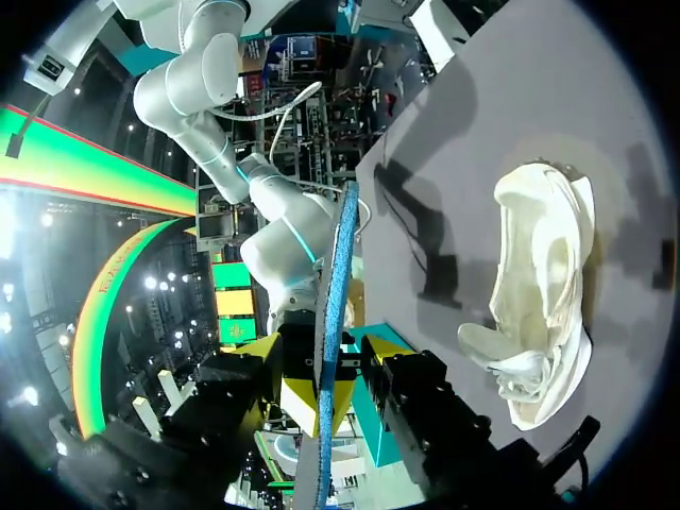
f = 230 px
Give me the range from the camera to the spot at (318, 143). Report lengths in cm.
Somewhere near 230.6 centimeters.
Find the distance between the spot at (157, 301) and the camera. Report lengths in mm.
4543 millimeters.
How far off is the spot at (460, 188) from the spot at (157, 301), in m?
About 6.546 meters apart.
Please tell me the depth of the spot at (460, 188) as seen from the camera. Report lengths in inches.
Close to 12.8 inches.
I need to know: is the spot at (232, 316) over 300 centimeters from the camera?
yes
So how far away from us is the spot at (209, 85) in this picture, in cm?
Looks like 22.6 centimeters.
